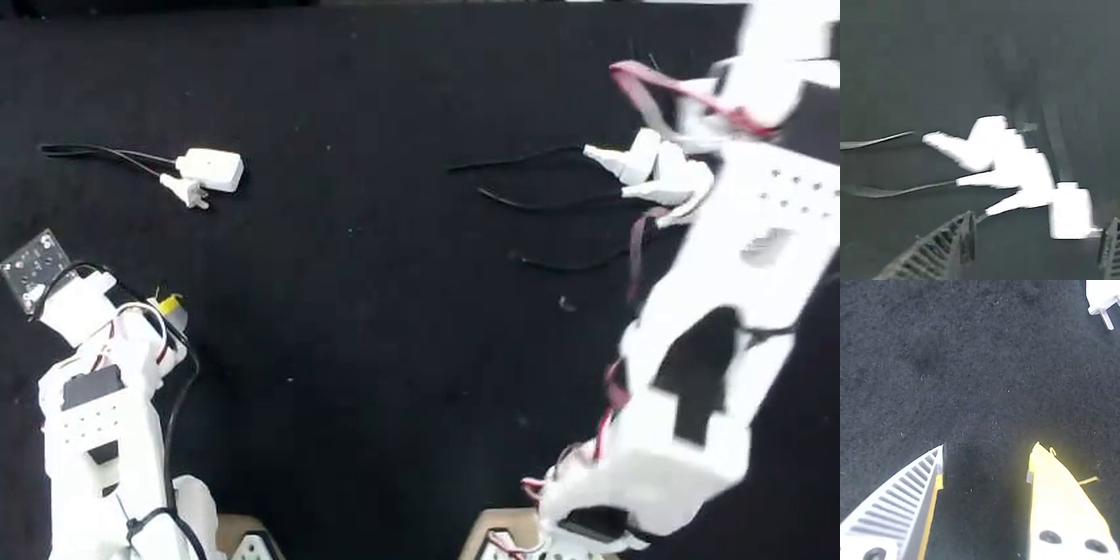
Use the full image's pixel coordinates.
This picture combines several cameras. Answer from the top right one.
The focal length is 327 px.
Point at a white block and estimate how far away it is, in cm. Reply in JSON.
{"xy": [1070, 209], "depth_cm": 32.8}
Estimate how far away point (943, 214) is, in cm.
30.8
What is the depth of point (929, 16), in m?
0.332
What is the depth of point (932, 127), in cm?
31.7
